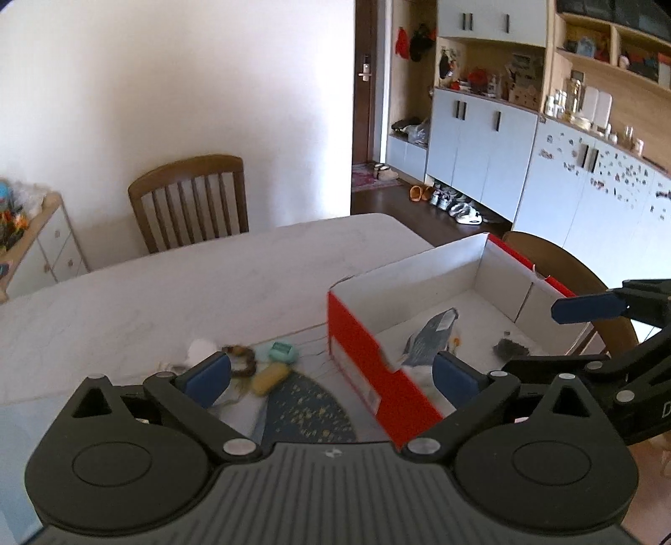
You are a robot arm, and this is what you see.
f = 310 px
Operator: What's the distance to the dark blue speckled mat from the camera position? In millimetres, please. A rough figure will do. Write numbers in words.
Robot: three hundred thirty millimetres
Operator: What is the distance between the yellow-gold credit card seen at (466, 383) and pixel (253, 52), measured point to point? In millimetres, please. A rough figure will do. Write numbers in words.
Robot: no yellow-gold credit card visible
Operator: Where in the image can you see a white table?
Robot: (188, 285)
